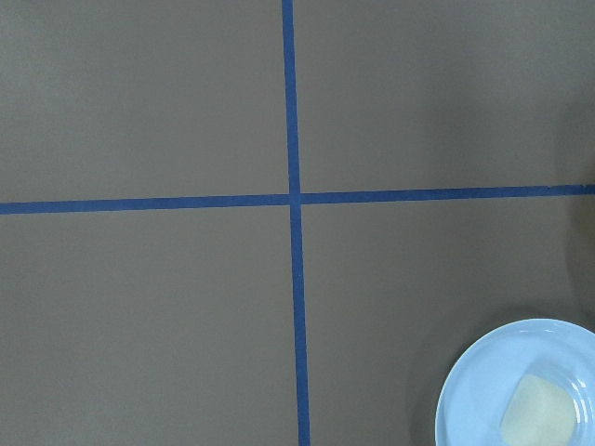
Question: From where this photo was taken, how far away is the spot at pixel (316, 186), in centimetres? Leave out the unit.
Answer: 39

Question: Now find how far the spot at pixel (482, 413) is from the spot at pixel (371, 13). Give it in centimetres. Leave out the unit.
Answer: 37

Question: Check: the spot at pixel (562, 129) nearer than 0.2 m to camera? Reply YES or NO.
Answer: NO

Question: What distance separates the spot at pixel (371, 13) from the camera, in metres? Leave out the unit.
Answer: 0.40

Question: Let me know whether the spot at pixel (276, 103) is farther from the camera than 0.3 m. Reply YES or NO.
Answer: YES

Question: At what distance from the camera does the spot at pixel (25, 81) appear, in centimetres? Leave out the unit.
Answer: 39

